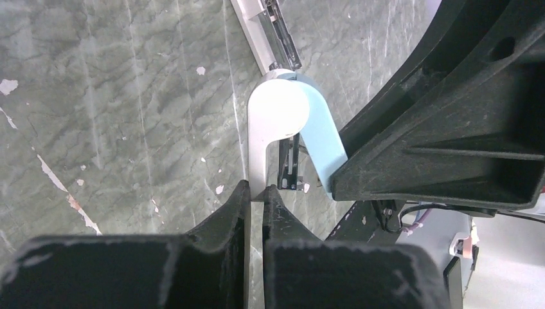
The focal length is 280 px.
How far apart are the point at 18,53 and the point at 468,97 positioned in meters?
0.214

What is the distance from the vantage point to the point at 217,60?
0.222 meters

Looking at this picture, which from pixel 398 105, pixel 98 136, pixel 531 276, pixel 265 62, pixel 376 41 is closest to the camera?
pixel 398 105

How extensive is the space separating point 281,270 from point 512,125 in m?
0.126

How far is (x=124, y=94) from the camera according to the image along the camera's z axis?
17.9cm

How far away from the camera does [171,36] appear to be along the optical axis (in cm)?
19.7

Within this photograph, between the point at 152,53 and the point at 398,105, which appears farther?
the point at 152,53

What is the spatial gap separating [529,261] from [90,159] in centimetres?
108.0

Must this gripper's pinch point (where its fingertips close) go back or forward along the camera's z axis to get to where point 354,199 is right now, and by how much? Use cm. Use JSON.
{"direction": "back", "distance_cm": 2.3}

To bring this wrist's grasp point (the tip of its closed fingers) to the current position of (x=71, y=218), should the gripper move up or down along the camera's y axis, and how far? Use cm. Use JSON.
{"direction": "down", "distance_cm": 1.9}

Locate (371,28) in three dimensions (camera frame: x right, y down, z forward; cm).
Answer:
(13.7, -17.4, 37.7)

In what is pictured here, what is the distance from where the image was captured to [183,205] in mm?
208

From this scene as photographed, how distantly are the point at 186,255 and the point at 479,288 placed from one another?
3.371 ft

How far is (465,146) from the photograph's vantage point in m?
0.111

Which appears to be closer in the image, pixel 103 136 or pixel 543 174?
pixel 543 174

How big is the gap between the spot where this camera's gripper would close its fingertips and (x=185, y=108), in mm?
97

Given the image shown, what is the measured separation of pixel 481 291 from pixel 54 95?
1.035 m

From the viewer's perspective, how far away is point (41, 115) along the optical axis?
0.152 m

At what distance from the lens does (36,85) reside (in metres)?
0.150

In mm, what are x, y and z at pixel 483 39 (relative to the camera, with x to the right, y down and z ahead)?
(76, -42, 98)

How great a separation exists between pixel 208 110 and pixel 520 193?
0.632 feet

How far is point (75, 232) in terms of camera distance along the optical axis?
164 millimetres

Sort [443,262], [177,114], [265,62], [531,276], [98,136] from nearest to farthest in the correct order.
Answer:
[98,136] < [177,114] < [265,62] < [443,262] < [531,276]

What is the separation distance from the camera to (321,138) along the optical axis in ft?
0.399

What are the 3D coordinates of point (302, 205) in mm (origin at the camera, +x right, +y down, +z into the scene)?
(33, 52, 296)

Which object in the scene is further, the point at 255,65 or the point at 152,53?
the point at 255,65

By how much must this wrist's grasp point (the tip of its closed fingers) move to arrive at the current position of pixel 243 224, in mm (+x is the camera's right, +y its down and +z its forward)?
(-3, 5, -58)
